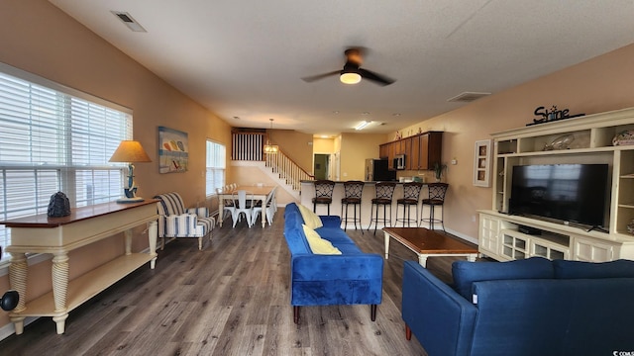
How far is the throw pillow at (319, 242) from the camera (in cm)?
244.5
